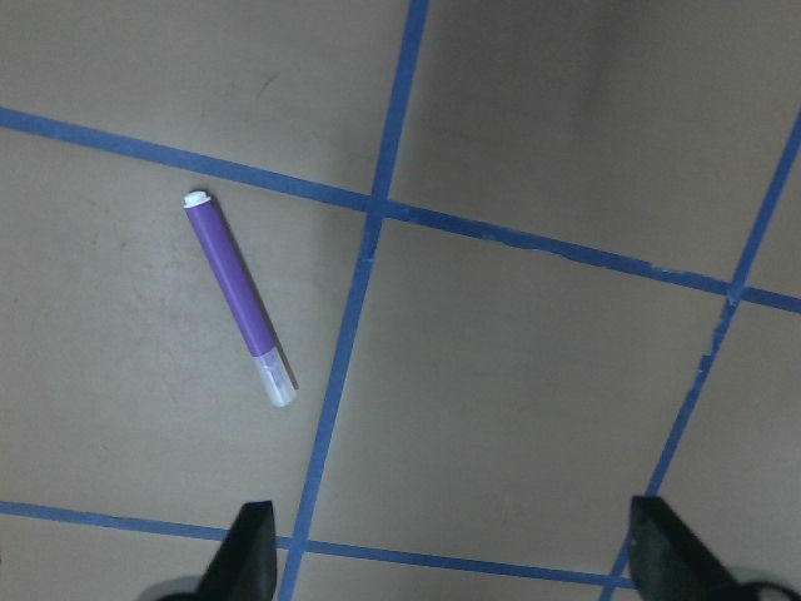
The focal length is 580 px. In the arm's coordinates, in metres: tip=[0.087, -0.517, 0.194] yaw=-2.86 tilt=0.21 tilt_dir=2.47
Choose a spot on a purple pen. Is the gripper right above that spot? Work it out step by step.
Purple pen: at (204, 215)
Going straight down, the gripper lands at: (385, 306)
Offset right in the picture: about -0.097 m
Offset up in the picture: about 0.060 m
Picture right, in the arm's axes = (cos(yaw), sin(yaw)) = (cos(-2.86), sin(-2.86)) = (-0.961, -0.278)
Picture up, in the arm's axes = (-sin(yaw), cos(yaw)) = (0.278, -0.961)
Move = offset right * picture right + offset up * picture up = -0.097 * (-0.961, -0.278) + 0.060 * (0.278, -0.961) = (0.110, -0.031) m
New position = tip + move = (0.087, -0.517) + (0.110, -0.031) = (0.197, -0.548) m
Length of the move = sqrt(0.110^2 + (-0.031)^2) = 0.114 m
Lined up (within 0.02 m)? 0.114 >= 0.02, so no
